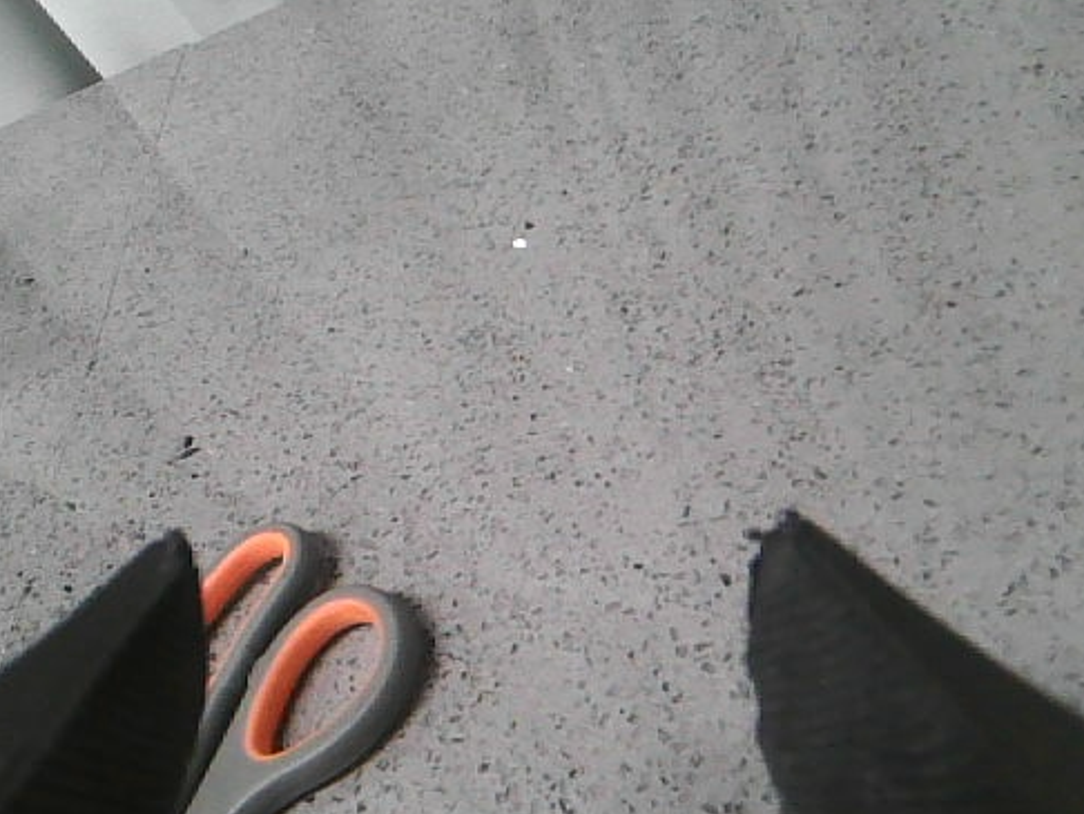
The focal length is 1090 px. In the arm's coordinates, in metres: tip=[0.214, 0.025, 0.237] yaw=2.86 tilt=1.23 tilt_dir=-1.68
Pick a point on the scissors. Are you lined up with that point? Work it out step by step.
Scissors: at (246, 777)
Where the gripper would land, going straight down: below the image
Gap right in the image: about -0.114 m
Gap up in the image: about 0.049 m
Image right, in the arm's axes = (cos(yaw), sin(yaw)) = (cos(2.86), sin(2.86)) = (-0.961, 0.278)
Image up, in the arm's axes = (-sin(yaw), cos(yaw)) = (-0.278, -0.961)
Move = gap right * image right + gap up * image up = -0.114 * (-0.961, 0.278) + 0.049 * (-0.278, -0.961) = (0.096, -0.079) m
New position = tip + move = (0.214, 0.025) + (0.096, -0.079) = (0.310, -0.054) m
Length of the move = sqrt(0.096^2 + (-0.079)^2) = 0.124 m
Lined up (within 0.02 m)? 0.124 >= 0.02, so no
